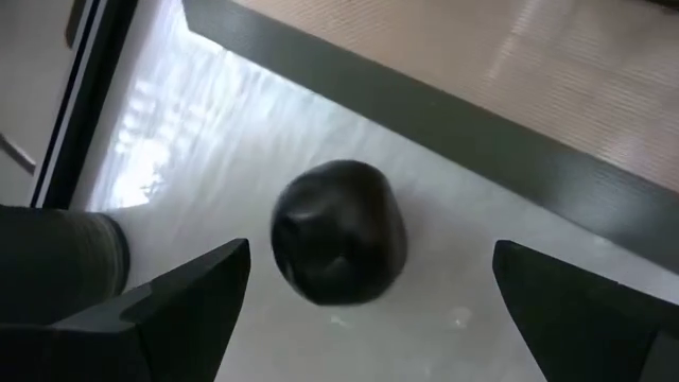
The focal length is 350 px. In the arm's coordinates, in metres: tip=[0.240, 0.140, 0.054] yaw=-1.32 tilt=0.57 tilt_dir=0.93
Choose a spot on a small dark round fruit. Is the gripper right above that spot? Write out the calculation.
Small dark round fruit: pixel (341, 230)
Going straight down, the gripper lands at: (380, 252)
Gap right in the image: about -0.011 m
Gap up in the image: about 0.008 m
Image right, in the arm's axes = (cos(yaw), sin(yaw)) = (cos(-1.32), sin(-1.32)) = (0.248, -0.969)
Image up, in the arm's axes = (-sin(yaw), cos(yaw)) = (0.969, 0.248)
Move = gap right * image right + gap up * image up = -0.011 * (0.248, -0.969) + 0.008 * (0.969, 0.248) = (0.005, 0.013) m
Goal = tip + move = (0.240, 0.140) + (0.005, 0.013) = (0.245, 0.153) m
Distance to move = sqrt(0.005^2 + 0.013^2) = 0.014 m
Lined up (within 0.02 m)? 0.014 < 0.02, so yes
